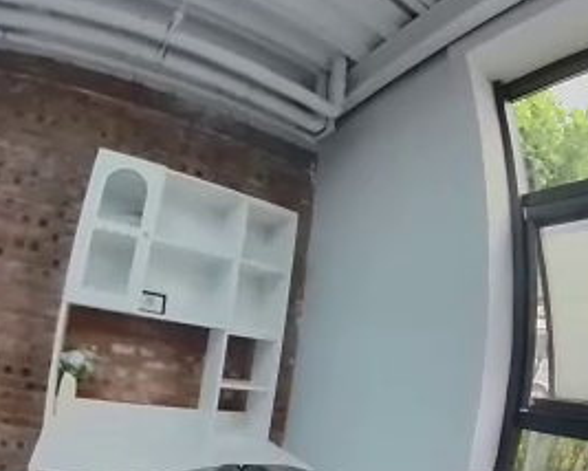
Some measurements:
In terms of distance to the camera, between the spot at pixel (366, 9) and the spot at pixel (117, 23) the larger belongs to the spot at pixel (366, 9).
From the camera's viewpoint, the closer of the spot at pixel (320, 150) and the spot at pixel (505, 139) is the spot at pixel (505, 139).
Relative to the camera, the spot at pixel (461, 82) is deeper than the spot at pixel (545, 269) by 0.8 feet.
